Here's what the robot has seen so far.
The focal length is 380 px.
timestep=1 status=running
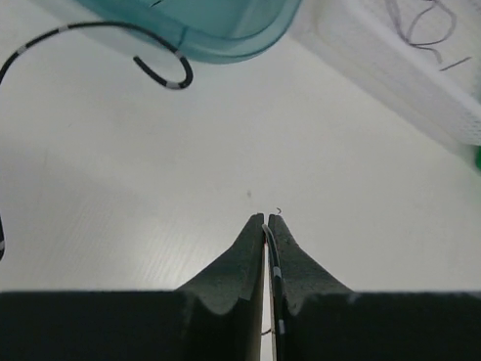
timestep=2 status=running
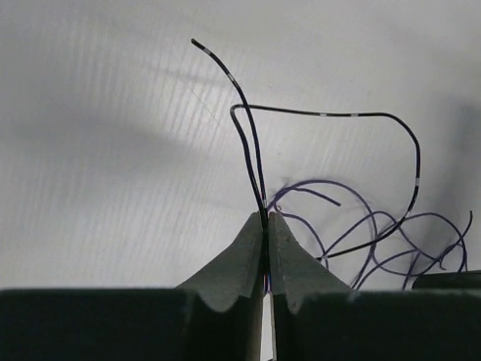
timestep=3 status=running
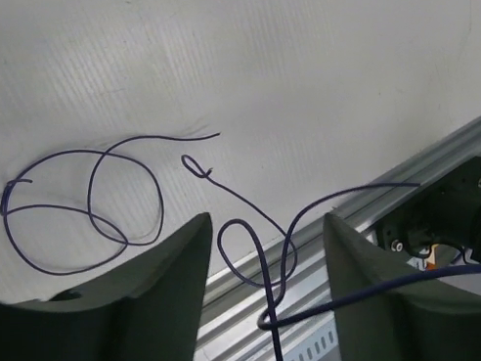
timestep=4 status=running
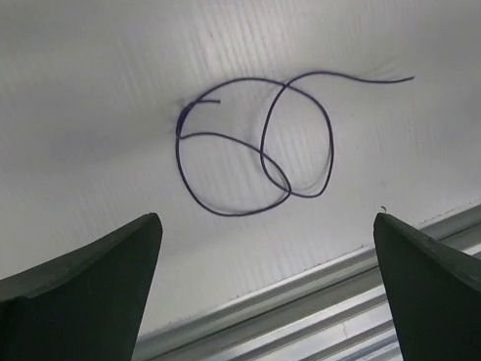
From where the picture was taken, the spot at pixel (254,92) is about 23.3 cm away.
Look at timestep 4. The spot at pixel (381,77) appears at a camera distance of 24.7 cm.
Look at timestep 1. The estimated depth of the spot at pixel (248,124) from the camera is 39.8 cm.
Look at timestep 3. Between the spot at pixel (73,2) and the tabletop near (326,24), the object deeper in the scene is the tabletop near (326,24).
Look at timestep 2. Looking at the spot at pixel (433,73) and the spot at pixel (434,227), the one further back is the spot at pixel (434,227).
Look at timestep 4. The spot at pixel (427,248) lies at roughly 10.1 cm from the camera.
